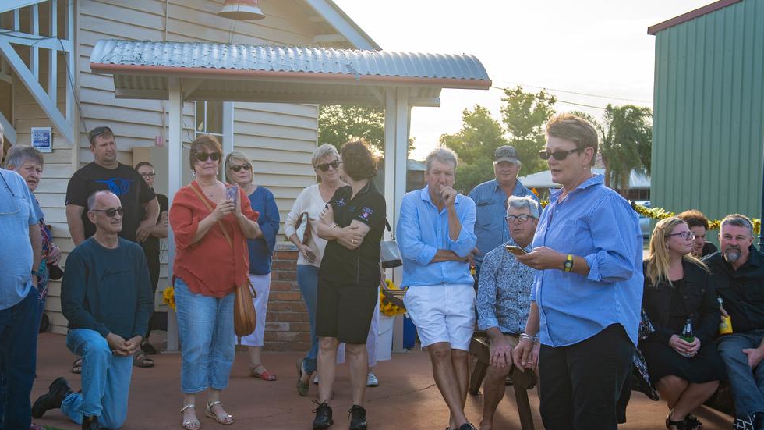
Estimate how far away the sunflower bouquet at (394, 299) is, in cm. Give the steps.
Endpoints: (390, 279), (390, 316)
Real span ≈ 35.6 cm
Apparent span = 316 − 279 = 37 px
Focal length ≈ 890 px
Distance from the camera = focal length × real span ÷ apparent span = 890 × 35.6 ÷ 37 = 856.3 cm
